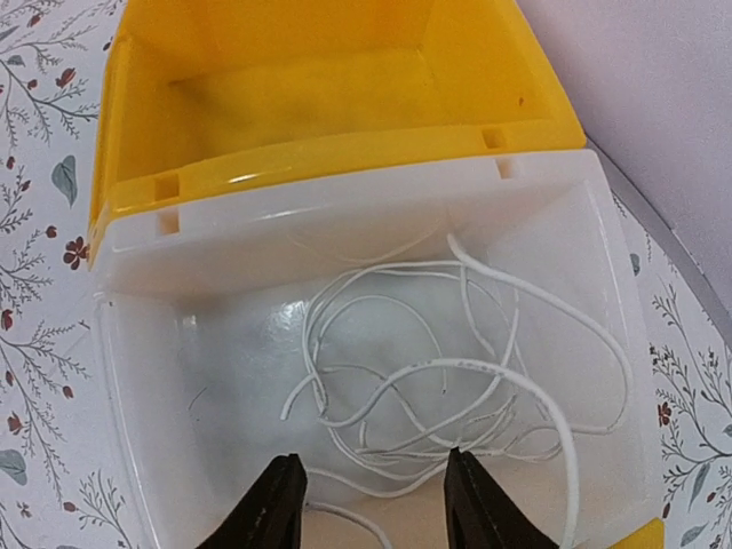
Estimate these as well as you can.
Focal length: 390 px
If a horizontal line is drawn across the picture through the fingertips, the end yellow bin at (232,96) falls above it.
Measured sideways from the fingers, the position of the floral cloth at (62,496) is 6.1 in left.
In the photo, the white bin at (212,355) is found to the left of the gripper.
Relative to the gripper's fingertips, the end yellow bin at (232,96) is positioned 2.7 in left, 3.6 in up and 5.4 in forward.
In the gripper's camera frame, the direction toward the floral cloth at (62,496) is down.
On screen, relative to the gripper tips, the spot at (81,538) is lower.
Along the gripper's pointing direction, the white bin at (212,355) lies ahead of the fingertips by 2.4 in.
